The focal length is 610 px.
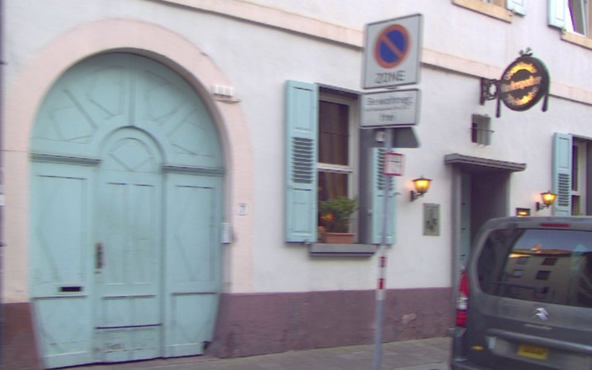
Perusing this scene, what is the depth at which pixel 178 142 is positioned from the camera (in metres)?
7.08

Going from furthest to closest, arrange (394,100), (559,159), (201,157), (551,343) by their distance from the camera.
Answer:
(559,159)
(201,157)
(394,100)
(551,343)

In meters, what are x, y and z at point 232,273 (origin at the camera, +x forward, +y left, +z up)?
(7.17, 0.77, -1.02)

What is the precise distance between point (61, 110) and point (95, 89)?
1.53 ft

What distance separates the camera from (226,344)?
696 cm

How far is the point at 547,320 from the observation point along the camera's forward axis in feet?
16.6

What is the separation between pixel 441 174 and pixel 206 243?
4.11 metres

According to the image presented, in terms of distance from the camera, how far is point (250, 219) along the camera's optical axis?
24.1 feet

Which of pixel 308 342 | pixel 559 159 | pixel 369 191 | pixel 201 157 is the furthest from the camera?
pixel 559 159

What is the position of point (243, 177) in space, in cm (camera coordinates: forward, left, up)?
(735, 65, 9)

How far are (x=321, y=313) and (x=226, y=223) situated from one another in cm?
182

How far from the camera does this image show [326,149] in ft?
29.2

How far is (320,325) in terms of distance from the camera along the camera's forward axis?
786 cm

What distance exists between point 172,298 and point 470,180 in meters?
5.99

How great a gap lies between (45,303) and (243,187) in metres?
2.63

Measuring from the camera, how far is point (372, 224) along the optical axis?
28.0 feet

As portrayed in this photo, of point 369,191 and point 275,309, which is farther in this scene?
point 369,191

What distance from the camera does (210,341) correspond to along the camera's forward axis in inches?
277

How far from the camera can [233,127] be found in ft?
23.9

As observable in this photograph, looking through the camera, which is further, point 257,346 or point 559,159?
point 559,159

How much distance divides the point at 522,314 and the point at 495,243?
62 cm

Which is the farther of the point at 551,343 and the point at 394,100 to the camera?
the point at 394,100

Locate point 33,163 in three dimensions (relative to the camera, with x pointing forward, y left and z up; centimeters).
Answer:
(599, 269, 22)
